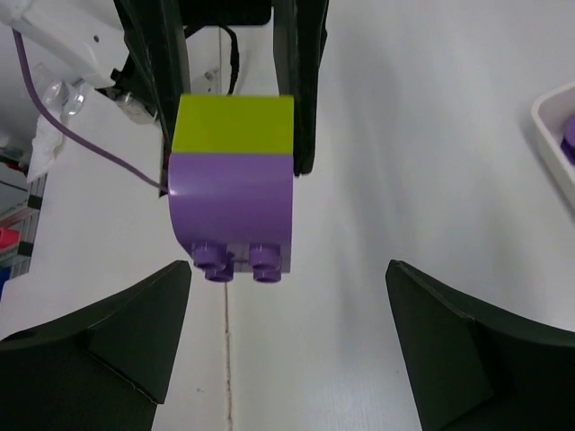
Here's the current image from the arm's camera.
the way the white plastic tray @ x=553, y=108 has to move sideways to be horizontally centred in the shot: left.
To place the yellow-green brick @ x=236, y=125 at the white plastic tray @ x=553, y=108, the robot would have to move it horizontally to the right in the image.
the depth move for the white plastic tray @ x=553, y=108 to reach the yellow-green brick @ x=236, y=125, relative to the camera, is closer
